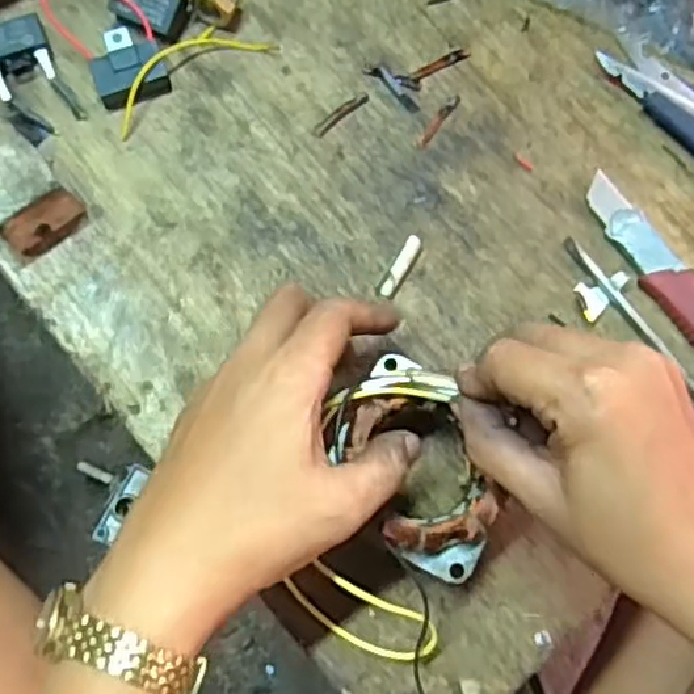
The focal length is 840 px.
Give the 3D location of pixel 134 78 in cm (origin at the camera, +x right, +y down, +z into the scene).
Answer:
(-10.8, -13.7, 41.9)

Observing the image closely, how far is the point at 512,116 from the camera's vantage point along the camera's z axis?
1.428 ft

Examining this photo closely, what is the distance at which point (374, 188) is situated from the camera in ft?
1.400

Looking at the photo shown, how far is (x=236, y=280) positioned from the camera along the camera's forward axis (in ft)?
1.366

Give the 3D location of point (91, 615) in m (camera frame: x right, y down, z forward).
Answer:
(-0.084, 0.087, 0.288)

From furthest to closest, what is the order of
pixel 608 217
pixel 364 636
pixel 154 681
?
pixel 608 217, pixel 364 636, pixel 154 681

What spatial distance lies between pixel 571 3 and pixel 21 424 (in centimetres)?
55.7

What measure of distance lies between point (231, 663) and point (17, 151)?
45.6 cm

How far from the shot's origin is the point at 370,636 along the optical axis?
1.255 feet

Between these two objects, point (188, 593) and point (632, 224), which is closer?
point (188, 593)

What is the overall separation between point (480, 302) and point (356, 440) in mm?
104

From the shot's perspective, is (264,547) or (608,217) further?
(608,217)

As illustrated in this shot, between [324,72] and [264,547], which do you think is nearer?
[264,547]

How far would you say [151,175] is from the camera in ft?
1.404

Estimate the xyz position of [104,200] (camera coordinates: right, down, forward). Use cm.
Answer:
(-12.3, -7.5, 42.4)

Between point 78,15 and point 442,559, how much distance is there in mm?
337

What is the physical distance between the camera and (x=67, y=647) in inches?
11.26

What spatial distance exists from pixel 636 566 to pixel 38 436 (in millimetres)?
573

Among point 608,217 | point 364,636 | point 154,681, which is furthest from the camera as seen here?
point 608,217

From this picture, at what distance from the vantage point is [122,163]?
1.409 feet

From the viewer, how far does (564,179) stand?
428 millimetres

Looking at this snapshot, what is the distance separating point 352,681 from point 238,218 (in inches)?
8.65

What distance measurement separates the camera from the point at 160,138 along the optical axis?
43.2cm
